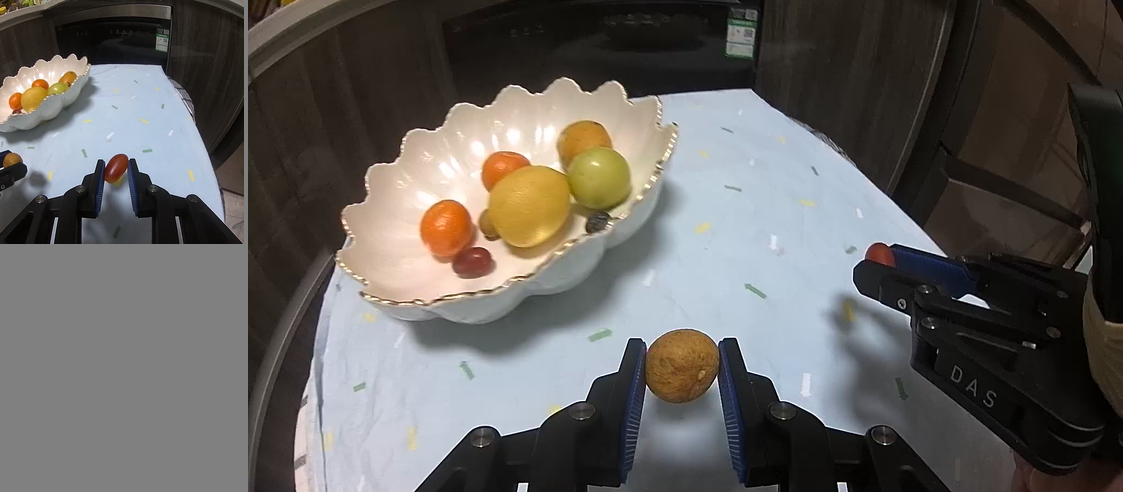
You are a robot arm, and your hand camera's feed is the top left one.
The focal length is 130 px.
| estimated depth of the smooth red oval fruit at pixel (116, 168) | 11 cm |
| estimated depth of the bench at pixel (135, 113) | 24 cm |
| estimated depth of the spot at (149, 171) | 16 cm |
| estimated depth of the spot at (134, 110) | 25 cm |
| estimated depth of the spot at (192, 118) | 24 cm |
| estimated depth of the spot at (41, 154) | 18 cm |
